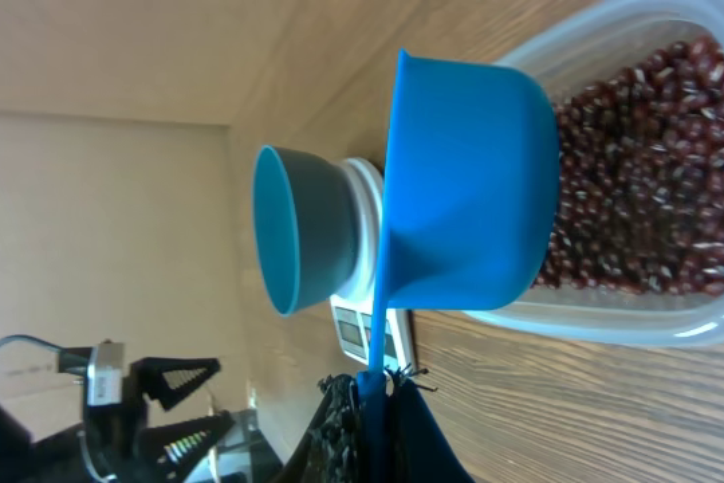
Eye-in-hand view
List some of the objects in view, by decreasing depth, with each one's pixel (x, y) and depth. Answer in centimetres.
1. white digital kitchen scale: [351, 307]; 47.8 cm
2. teal cup: [306, 234]; 35.8 cm

